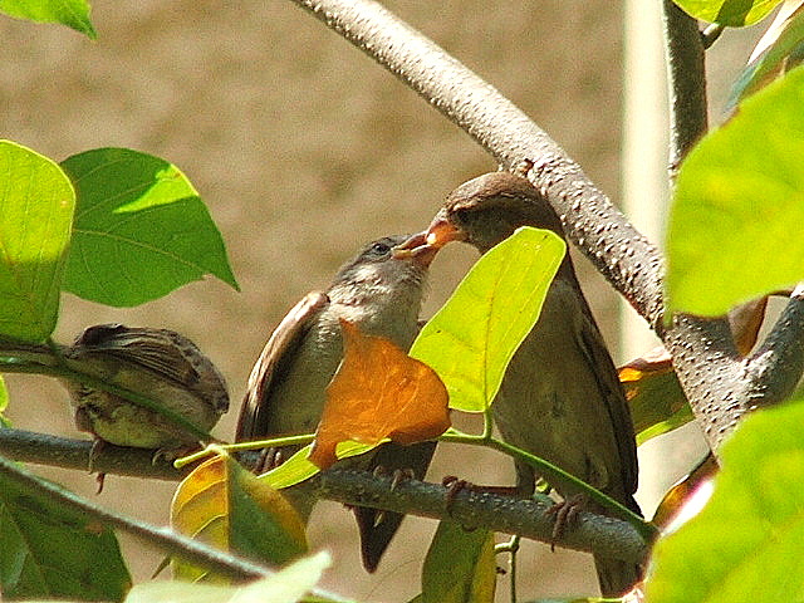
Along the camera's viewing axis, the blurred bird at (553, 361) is 73.0 centimetres out.
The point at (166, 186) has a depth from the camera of 55.3 centimetres.
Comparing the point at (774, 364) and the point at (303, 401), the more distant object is the point at (303, 401).
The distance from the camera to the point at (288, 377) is 77.2 centimetres.
